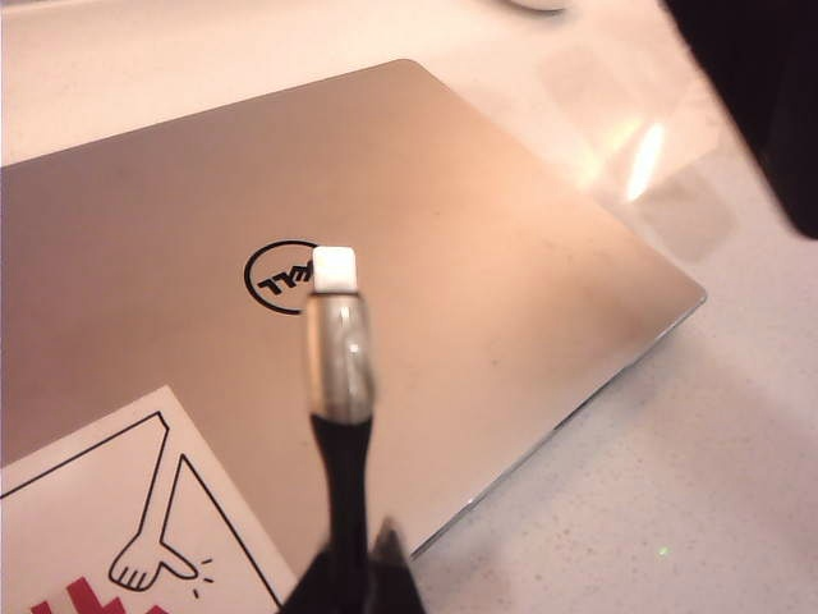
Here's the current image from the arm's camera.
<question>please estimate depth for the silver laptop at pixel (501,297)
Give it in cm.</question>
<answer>roughly 25.3 centimetres</answer>
